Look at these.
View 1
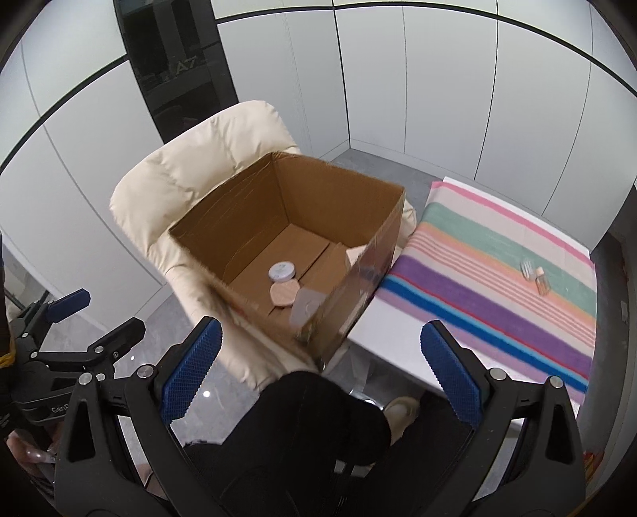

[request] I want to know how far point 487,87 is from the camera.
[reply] 74.0 cm
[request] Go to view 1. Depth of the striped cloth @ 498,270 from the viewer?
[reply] 42.6 cm
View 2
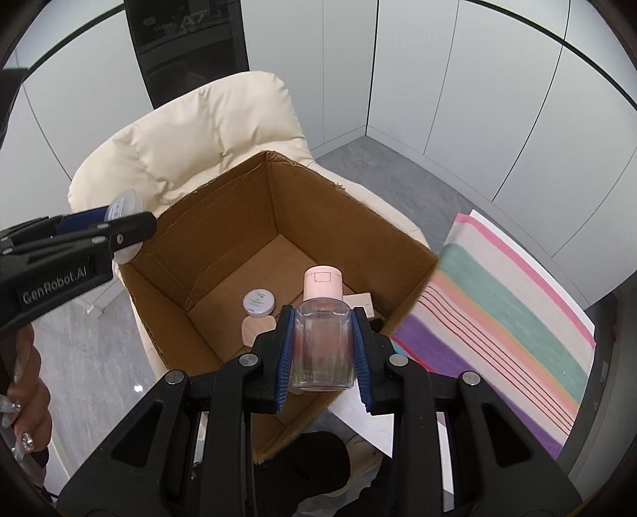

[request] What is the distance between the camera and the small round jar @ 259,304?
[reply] 41.8 cm
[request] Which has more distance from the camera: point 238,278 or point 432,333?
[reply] point 238,278
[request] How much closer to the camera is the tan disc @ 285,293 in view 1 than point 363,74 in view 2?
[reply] 58.1 cm
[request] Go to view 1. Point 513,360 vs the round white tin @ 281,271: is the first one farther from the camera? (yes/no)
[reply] no
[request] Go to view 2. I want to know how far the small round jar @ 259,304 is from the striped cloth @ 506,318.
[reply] 48.0 cm
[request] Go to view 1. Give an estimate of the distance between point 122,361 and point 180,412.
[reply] 134.1 cm
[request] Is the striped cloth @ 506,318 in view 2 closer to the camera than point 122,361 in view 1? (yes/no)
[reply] yes
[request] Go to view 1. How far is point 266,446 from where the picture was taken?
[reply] 22.8 cm
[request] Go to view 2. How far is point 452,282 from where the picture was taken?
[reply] 41.7 cm
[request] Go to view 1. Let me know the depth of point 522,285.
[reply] 39.2 cm
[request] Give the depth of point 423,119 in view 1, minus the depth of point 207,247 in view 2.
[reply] 74.1 cm
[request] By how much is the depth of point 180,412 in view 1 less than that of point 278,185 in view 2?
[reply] 32.8 cm
